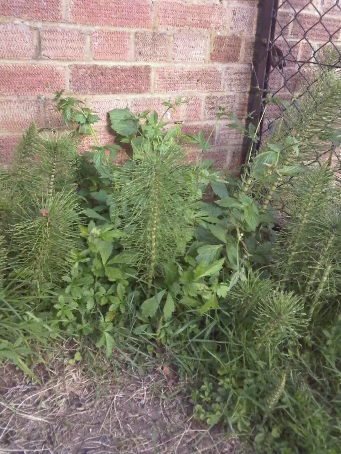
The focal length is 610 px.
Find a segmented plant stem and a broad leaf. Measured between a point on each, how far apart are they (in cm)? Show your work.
Segmented plant stem: pixel (154, 234), depth ≈ 134.9 cm
Broad leaf: pixel (209, 268), depth ≈ 136.5 cm
Difference in the image plane ≈ 14.6 cm
Depth difference = 136.5 - 134.9 = 1.6 cm
Straight-line distance = √(difference in the image plane² + depth difference²) = √(14.6² + 1.6²) = 14.7 cm
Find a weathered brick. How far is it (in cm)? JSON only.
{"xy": [110, 79], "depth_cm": 164.7}
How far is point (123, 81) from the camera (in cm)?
166.8
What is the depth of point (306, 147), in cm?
148.0
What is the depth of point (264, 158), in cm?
141.7
